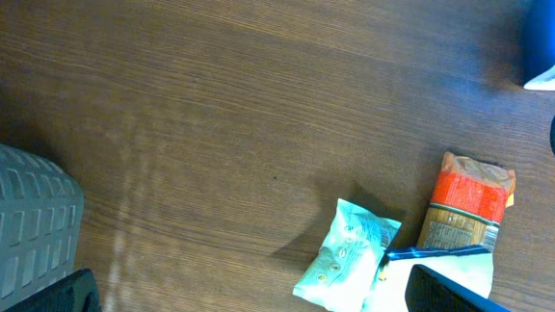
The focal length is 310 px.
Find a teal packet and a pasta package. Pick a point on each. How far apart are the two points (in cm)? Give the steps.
Teal packet: at (335, 284), depth ≈ 33.6 cm
Pasta package: at (472, 198), depth ≈ 35.3 cm
Offset across the image ≈ 18.5 cm
Depth offset = 35.3 - 33.6 = 1.7 cm
Distance = √(offset across the image² + depth offset²) = √(18.5² + 1.7²) = 18.6 cm
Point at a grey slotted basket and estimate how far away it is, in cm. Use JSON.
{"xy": [14, 200], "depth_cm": 22.5}
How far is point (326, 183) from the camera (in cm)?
38.3
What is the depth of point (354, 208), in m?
0.355
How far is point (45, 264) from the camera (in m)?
0.284
